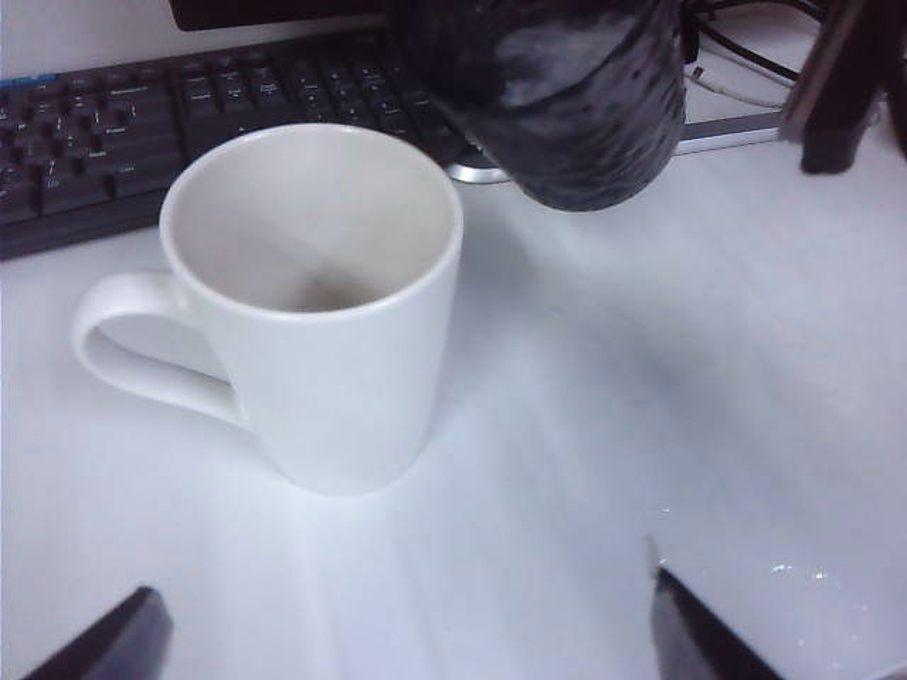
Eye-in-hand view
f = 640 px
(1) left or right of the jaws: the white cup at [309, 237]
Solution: Left, I think.
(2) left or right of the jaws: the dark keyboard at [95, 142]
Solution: Left, I think.
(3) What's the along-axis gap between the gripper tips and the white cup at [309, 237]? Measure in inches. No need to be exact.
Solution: About 6 in, forward only.
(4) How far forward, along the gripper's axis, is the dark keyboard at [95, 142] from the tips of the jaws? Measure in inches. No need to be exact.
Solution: 11 in more.
